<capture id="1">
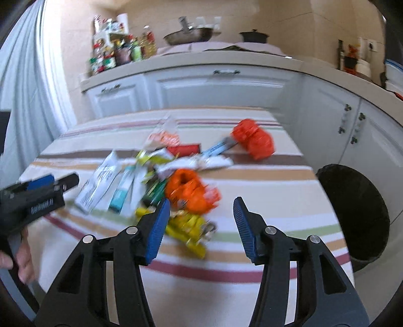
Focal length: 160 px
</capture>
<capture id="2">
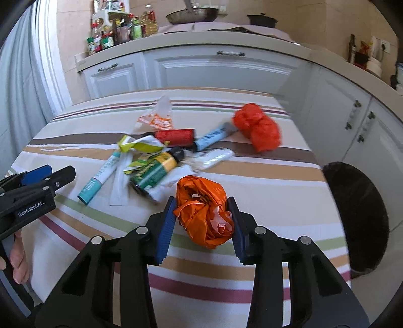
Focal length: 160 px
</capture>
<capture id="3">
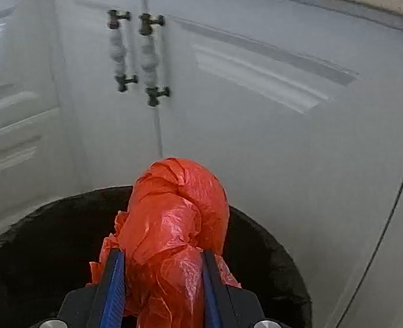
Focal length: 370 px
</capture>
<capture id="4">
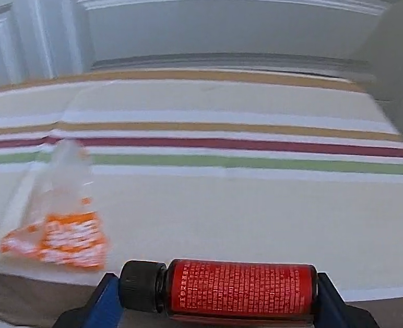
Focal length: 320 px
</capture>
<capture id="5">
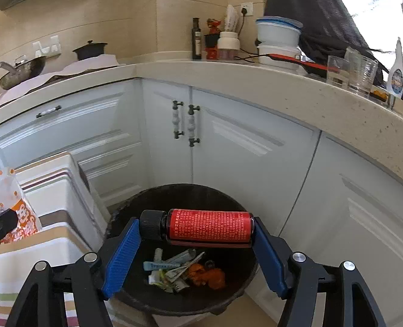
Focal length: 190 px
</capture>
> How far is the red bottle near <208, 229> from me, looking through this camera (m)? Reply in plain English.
Roughly 0.102 m from the viewpoint.
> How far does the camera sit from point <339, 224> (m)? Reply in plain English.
That's 0.231 m.
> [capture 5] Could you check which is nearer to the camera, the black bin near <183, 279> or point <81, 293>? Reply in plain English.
The nearer one is point <81, 293>.
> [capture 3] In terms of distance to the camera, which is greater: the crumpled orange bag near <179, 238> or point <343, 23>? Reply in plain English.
Looks like point <343, 23>.
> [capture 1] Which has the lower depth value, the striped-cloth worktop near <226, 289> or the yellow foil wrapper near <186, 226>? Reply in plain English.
The striped-cloth worktop is in front.
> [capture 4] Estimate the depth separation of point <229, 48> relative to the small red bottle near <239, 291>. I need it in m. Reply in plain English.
About 0.514 m.
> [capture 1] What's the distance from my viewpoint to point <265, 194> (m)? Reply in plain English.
Looks like 0.177 m.
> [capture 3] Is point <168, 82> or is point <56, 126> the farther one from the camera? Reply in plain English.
I think point <56, 126>.
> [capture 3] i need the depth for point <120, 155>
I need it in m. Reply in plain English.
About 0.686 m from the camera.
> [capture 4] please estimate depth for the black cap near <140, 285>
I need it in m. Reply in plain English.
I'd say 0.106 m.
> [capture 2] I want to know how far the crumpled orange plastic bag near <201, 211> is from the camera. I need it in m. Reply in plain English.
The depth is 0.096 m.
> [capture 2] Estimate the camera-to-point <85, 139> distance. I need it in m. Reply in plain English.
0.237 m, roughly.
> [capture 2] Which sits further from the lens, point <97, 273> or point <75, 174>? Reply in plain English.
Point <75, 174> is the more distant one.
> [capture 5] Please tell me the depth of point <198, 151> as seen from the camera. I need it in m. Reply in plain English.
Estimated at 0.531 m.
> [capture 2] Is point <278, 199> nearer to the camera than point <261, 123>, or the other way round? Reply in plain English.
The nearer one is point <278, 199>.
